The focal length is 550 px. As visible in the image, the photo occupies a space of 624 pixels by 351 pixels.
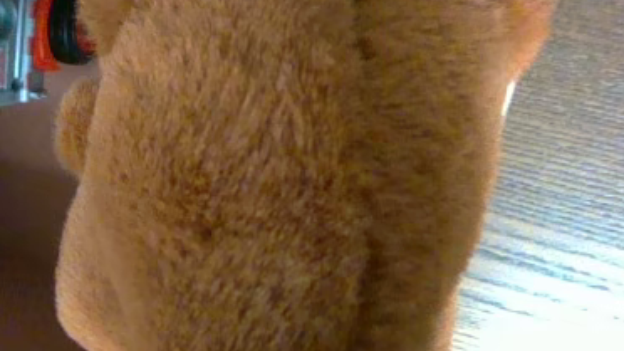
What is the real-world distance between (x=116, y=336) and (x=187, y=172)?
0.028 meters

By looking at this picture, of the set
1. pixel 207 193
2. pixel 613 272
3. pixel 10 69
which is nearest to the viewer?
pixel 207 193

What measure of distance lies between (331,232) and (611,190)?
0.170 metres

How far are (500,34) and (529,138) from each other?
133 mm

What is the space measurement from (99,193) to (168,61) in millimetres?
21

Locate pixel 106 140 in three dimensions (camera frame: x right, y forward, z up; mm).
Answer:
(-29, 73, 5)

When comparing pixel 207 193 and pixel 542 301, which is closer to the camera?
pixel 207 193

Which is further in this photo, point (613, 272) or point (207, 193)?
point (613, 272)

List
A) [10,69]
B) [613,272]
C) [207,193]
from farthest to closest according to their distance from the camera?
[613,272]
[10,69]
[207,193]

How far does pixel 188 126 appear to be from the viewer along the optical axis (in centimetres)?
7.0

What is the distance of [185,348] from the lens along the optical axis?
0.223ft

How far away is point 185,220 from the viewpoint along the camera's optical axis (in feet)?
0.227

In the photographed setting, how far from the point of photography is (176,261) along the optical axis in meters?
0.069

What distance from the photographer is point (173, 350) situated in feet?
0.224

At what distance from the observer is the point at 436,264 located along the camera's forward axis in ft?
0.243

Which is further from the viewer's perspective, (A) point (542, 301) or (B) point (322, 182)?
(A) point (542, 301)

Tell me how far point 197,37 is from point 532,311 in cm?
19.4

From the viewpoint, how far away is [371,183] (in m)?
0.072

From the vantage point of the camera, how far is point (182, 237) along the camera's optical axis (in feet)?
0.227

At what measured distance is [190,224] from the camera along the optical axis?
0.069m

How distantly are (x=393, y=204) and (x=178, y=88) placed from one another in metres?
0.032

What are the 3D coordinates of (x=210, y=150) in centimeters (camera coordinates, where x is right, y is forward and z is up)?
(-1.3, 6.9, 0.3)

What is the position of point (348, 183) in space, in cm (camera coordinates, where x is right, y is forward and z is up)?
(0.4, 7.1, -0.1)
